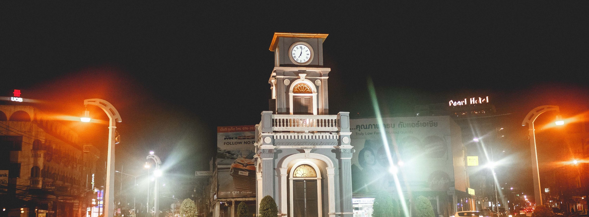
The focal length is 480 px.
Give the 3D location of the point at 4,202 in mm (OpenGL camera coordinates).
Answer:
(-31148, -10057, -51954)

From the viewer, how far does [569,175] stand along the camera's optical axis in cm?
7129

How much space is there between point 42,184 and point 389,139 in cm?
4022

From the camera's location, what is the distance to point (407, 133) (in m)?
50.8

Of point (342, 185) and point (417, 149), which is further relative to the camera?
point (417, 149)

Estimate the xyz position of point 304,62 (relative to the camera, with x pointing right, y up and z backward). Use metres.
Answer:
(0.66, 2.92, -30.83)

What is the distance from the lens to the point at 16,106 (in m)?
55.7

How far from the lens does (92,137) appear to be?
80097 mm

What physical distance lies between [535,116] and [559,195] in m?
61.2

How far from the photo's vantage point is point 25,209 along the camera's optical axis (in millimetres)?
54824

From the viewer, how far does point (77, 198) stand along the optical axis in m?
72.5

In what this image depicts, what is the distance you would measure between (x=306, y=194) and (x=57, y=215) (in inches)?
1893

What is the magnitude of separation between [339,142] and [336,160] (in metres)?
1.10

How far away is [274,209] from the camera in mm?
24347

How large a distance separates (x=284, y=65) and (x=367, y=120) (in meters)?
22.9

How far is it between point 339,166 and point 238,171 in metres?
36.0

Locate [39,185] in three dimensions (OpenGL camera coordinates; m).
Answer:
(-29.19, -8.79, -55.31)

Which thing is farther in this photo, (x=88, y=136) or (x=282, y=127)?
(x=88, y=136)

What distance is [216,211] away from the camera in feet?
237

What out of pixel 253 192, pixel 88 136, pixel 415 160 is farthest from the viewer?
pixel 88 136

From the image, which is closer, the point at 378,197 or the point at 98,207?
the point at 378,197

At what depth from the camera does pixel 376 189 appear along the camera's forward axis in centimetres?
4840

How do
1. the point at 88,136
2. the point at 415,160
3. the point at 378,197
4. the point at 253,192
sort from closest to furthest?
the point at 378,197 < the point at 415,160 < the point at 253,192 < the point at 88,136
